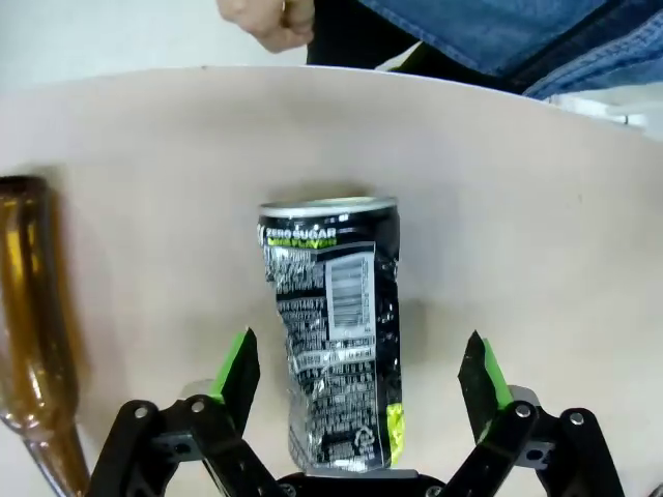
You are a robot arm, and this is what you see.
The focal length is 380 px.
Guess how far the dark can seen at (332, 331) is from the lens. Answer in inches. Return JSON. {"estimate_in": 4.9}
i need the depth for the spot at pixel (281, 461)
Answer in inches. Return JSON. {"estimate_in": 7.2}
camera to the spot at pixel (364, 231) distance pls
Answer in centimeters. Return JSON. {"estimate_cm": 11.2}
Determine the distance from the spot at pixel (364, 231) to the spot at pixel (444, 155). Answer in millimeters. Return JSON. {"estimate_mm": 73}
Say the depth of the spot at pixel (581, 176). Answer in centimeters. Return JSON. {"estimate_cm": 16.7}
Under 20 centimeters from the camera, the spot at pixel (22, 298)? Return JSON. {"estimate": true}
